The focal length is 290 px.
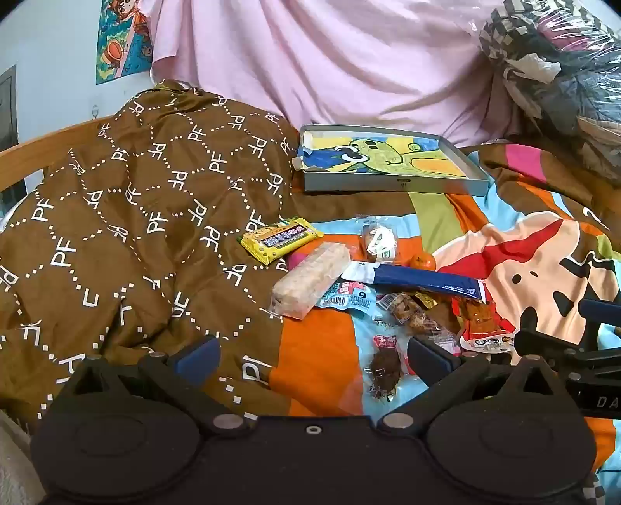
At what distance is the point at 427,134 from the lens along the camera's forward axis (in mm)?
623

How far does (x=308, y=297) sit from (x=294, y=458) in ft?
0.744

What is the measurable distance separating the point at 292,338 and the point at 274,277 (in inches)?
4.06

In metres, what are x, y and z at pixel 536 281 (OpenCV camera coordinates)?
(0.295, 0.019, 0.301)

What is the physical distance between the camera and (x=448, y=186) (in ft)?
1.498

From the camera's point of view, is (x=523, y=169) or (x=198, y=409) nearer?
(x=198, y=409)

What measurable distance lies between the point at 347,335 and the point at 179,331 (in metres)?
0.159

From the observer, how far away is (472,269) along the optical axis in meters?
0.374

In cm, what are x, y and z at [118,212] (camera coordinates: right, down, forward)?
(-23.0, -6.5, 28.1)

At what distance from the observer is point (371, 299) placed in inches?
12.26

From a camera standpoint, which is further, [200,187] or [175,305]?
[200,187]

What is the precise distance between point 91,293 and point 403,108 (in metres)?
0.692

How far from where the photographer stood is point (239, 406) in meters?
0.162

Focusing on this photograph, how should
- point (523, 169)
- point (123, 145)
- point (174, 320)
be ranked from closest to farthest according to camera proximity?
point (174, 320)
point (123, 145)
point (523, 169)

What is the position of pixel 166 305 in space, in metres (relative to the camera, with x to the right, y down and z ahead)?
(-0.137, 0.035, 0.244)

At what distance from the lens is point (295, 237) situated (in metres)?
0.374

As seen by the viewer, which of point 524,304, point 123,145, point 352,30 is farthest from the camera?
point 352,30

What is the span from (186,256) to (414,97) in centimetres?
60.3

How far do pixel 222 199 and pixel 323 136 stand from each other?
1.175 feet

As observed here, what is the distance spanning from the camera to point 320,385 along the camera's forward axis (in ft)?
0.653

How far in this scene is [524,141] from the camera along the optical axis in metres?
0.569

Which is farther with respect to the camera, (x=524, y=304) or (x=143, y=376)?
(x=524, y=304)

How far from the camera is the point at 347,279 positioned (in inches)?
13.20
